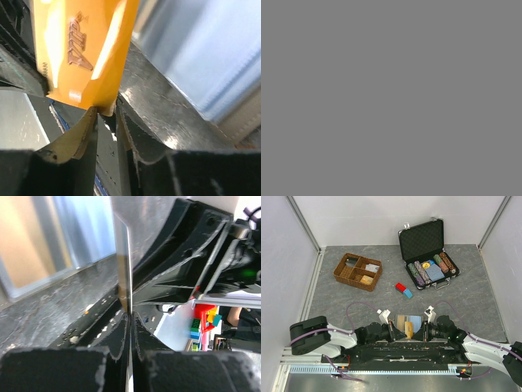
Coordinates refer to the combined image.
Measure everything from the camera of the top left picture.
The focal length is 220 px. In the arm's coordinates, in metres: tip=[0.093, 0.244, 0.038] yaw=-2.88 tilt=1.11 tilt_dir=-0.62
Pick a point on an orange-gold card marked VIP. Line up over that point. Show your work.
Orange-gold card marked VIP: at (81, 42)
Spot straight below the gripper: (140, 104)
Error right in the picture: about 0.013 m (measured in the arm's xy plane; from this camera angle, the point appears left of the landing spot)
Error up in the picture: about 0.042 m
Picture right, in the arm's axes = (cos(yaw), sin(yaw)) = (cos(-2.88), sin(-2.88)) = (-0.966, -0.259)
Picture up, in the arm's axes = (-sin(yaw), cos(yaw)) = (0.259, -0.966)
Move = error right * picture right + error up * picture up = 0.013 * (-0.966, -0.259) + 0.042 * (0.259, -0.966) = (-0.002, -0.044) m
New position = tip + move = (0.093, 0.244) + (-0.002, -0.044) = (0.091, 0.200) m
Distance to move = sqrt((-0.002)^2 + (-0.044)^2) = 0.044 m
Lined up to begin with (within 0.02 m)? 0.044 >= 0.02, so no
